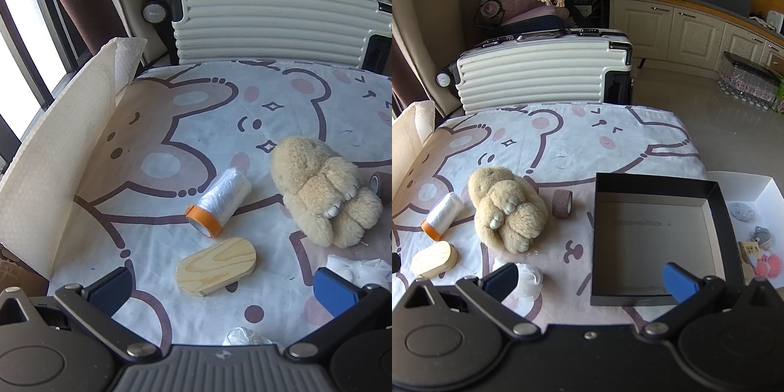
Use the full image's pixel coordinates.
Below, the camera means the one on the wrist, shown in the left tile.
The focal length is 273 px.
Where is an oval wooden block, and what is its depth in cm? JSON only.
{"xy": [217, 266], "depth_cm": 27.9}
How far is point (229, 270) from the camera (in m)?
0.275
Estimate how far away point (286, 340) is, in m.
0.248
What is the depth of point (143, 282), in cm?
29.5
